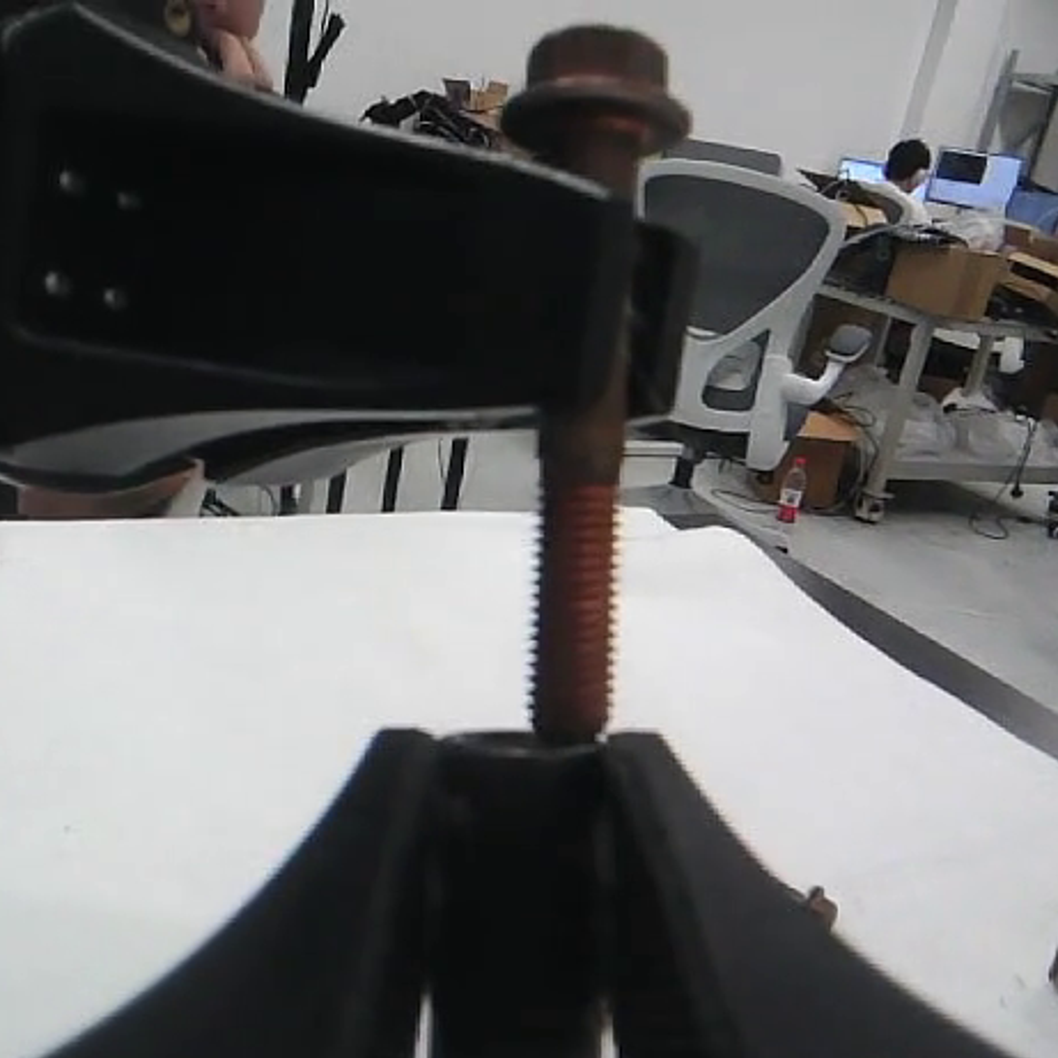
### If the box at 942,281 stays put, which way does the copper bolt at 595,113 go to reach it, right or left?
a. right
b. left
a.

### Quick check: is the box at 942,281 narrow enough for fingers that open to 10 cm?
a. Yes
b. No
b.

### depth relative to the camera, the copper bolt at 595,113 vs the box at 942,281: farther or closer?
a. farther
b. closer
b.

